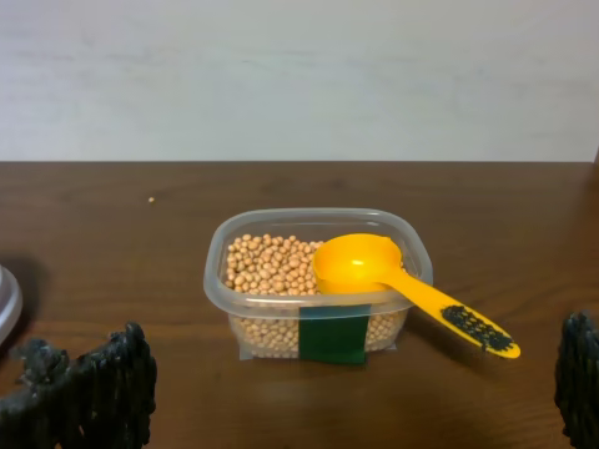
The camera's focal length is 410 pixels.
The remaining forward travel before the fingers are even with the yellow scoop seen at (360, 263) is 18 centimeters.
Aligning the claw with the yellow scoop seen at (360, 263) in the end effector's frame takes 1 centimeter right and 8 centimeters down.
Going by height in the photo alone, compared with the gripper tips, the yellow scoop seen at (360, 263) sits higher.
